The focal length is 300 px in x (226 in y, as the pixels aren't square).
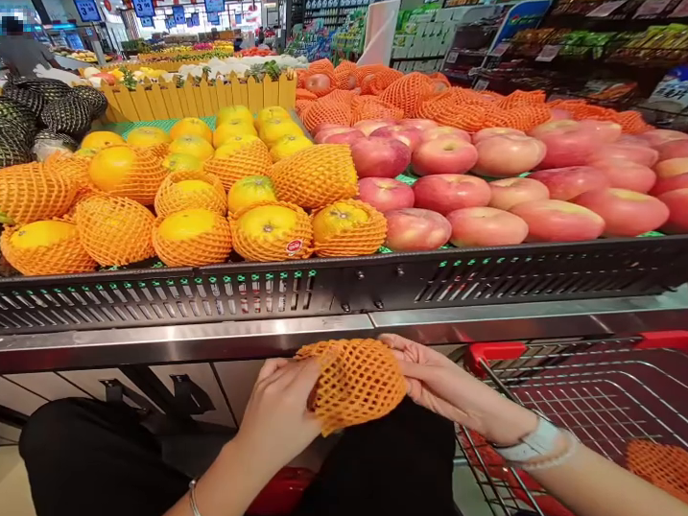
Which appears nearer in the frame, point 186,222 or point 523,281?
point 186,222

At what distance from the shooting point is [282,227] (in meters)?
0.298

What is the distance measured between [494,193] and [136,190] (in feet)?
1.565

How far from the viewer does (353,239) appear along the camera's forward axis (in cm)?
32.4

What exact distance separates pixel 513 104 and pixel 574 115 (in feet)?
0.357

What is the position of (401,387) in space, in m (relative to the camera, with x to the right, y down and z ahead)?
(0.047, 0.161, 0.332)

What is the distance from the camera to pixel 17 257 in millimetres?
221

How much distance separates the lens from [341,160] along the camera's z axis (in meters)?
0.308

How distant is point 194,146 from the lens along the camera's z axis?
1.390ft

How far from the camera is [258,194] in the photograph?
343 millimetres

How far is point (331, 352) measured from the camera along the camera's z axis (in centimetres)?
29.3

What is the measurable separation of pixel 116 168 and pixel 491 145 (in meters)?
0.525

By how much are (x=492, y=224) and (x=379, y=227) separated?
0.141 meters

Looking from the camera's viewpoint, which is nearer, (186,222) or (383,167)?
(186,222)

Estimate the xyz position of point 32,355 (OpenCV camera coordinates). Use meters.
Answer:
(-1.079, 0.478, 0.823)

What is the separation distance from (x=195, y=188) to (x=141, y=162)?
0.078 metres

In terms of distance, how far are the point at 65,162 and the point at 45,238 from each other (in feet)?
0.508

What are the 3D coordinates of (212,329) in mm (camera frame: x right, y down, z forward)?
(-379, 285, 840)

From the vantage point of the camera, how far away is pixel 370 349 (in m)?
0.326

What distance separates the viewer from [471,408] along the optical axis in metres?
0.347
